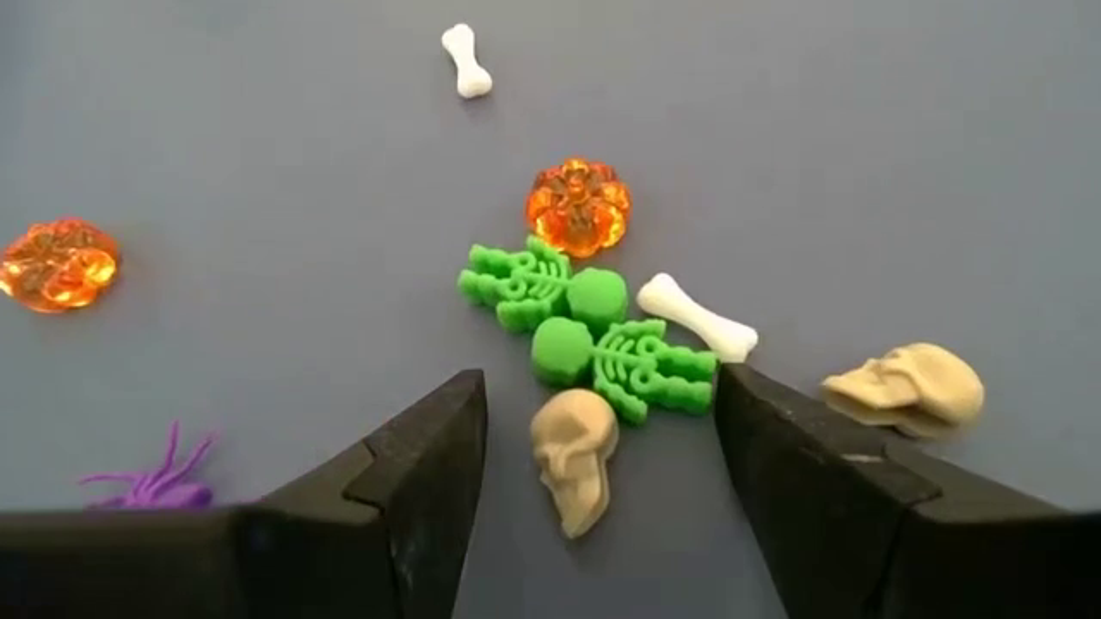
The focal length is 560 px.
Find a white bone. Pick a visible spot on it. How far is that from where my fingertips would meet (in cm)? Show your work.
Where the fingertips would meet: at (603, 403), depth ≈ 10.9 cm
White bone: at (666, 301), depth ≈ 11.4 cm
Forward = object depth − fingertip depth = 11.4 − 10.9 = 0.5 cm
Right of the fingertips ≈ 1.3 cm
Down from the fingertips ≈ -2.0 cm
Straight-line distance = √(forward² + right² + down²) = √(0.5² + 1.3² + (-2.0)²) = 2.4 cm
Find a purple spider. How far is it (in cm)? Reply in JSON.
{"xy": [159, 490], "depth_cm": 11.0}
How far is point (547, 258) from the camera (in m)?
0.118
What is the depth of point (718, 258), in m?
0.123
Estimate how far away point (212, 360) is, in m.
0.125
